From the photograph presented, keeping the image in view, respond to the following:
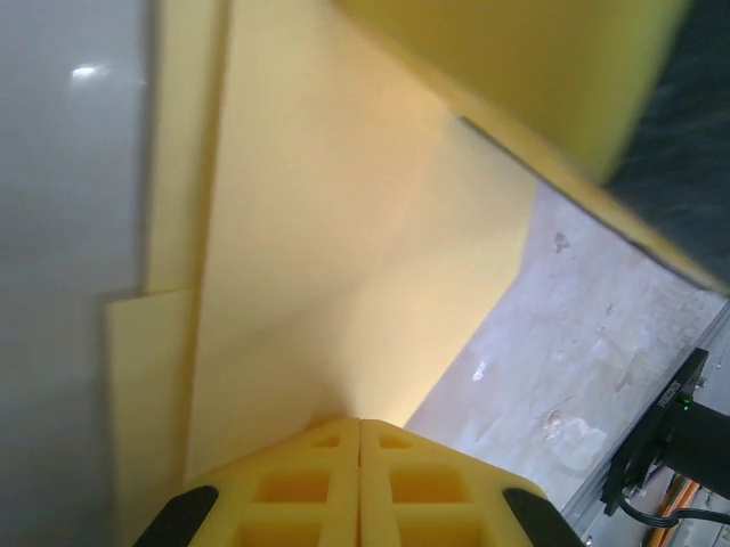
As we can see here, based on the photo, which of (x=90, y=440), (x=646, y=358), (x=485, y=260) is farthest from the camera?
(x=646, y=358)

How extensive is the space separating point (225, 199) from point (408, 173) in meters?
0.037

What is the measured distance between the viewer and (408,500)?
0.072 meters

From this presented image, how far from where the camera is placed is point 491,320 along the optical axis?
12.6 centimetres

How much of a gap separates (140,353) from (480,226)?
7.8 cm

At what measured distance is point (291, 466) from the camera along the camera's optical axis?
0.071 metres

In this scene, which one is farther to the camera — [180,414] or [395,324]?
[395,324]

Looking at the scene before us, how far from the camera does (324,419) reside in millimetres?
92

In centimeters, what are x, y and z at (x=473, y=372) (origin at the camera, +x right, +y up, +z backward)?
(3.4, -2.7, -13.0)

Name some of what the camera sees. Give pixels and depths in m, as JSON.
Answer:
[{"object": "creased paper", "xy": [343, 228], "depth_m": 0.078}]

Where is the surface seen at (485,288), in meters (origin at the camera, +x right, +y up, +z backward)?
(0.033, -0.003, -0.118)

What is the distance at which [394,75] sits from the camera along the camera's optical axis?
74 mm

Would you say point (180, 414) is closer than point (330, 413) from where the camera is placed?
Yes

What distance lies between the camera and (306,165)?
0.068m

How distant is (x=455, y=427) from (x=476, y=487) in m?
0.073

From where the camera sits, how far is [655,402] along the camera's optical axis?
372 mm

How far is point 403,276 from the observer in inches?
3.67

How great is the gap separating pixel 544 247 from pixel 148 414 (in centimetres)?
11.4
